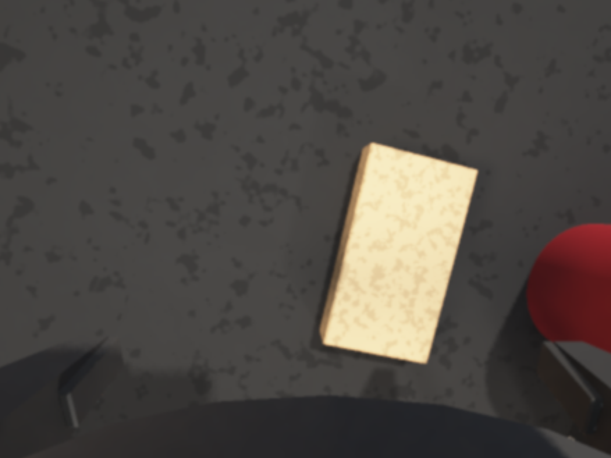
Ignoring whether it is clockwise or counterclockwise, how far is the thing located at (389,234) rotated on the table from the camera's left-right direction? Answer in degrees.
77
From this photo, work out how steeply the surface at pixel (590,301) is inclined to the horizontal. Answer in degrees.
88
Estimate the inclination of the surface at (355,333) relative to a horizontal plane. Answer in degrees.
0
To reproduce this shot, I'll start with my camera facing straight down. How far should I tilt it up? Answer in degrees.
5
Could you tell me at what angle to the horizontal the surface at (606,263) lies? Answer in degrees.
88
